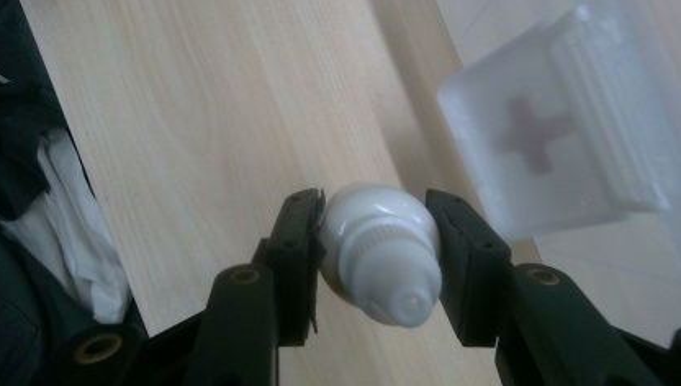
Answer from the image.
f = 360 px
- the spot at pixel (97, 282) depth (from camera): 0.261 metres
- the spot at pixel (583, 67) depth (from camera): 0.102 metres
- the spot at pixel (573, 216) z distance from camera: 0.123 metres
